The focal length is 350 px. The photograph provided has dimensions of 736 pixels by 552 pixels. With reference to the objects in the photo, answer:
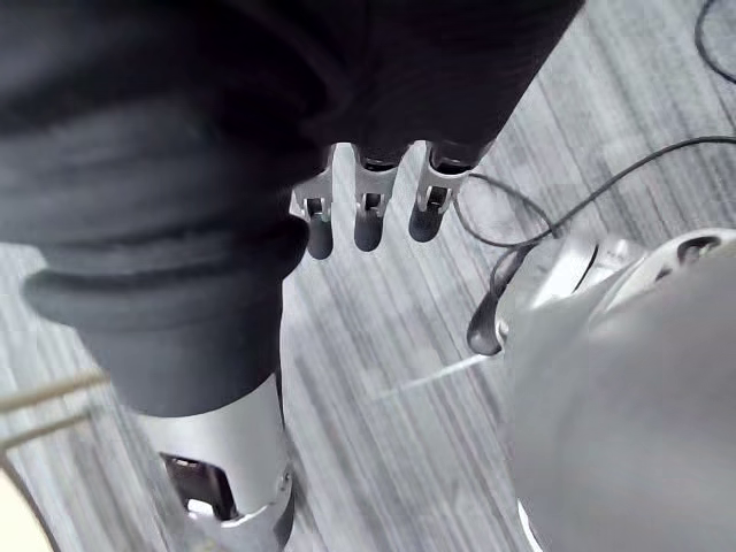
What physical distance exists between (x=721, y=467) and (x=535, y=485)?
0.273 feet

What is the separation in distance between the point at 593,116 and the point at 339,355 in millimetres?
557

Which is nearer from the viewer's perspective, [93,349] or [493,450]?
[93,349]

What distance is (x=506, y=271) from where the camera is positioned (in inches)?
21.91

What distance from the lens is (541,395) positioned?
0.165 metres

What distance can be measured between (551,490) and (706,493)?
6.2 centimetres

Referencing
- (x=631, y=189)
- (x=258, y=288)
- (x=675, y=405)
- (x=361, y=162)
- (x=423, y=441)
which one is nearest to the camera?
(x=258, y=288)

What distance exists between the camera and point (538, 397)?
0.166 meters

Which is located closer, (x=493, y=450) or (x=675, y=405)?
(x=675, y=405)

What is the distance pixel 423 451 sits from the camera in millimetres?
622

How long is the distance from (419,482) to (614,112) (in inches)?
26.32

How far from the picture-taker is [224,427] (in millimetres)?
62

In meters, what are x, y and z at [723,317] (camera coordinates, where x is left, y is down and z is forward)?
(-0.097, 0.008, 0.090)

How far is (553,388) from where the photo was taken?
15.5 cm

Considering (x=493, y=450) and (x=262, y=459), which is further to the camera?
(x=493, y=450)

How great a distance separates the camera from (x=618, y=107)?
49.4cm

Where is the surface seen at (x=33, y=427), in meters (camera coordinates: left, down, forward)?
(0.926, 0.399, 0.999)

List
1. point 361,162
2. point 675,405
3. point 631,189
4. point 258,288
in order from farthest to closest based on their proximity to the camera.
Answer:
point 631,189
point 361,162
point 675,405
point 258,288

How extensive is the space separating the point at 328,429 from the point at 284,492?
644 millimetres

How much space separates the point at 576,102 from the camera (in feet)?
1.674

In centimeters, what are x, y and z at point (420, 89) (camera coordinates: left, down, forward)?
(-1.3, -3.9, 6.9)

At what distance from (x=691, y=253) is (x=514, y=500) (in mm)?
547

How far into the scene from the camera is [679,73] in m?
0.467
